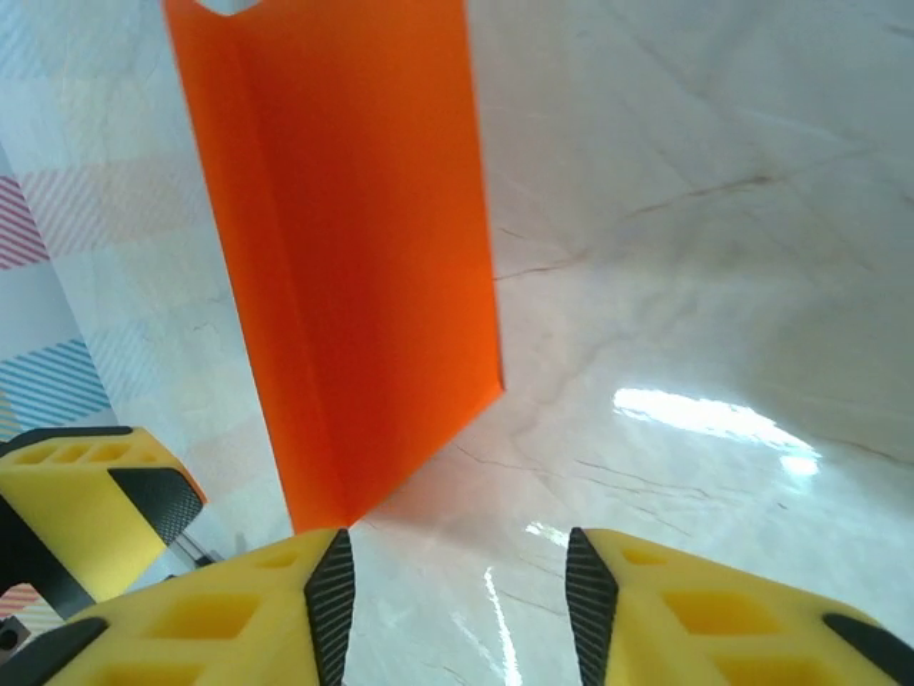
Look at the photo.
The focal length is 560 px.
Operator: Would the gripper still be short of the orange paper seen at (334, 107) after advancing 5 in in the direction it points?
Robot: nope
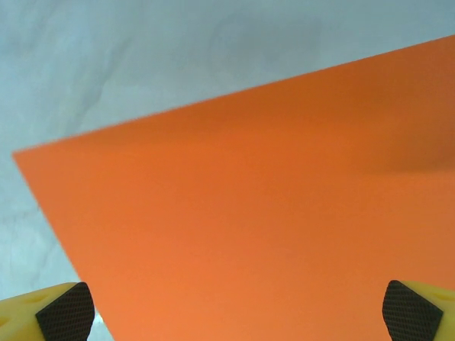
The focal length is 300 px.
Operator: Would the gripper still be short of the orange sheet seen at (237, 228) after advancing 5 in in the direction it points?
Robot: nope
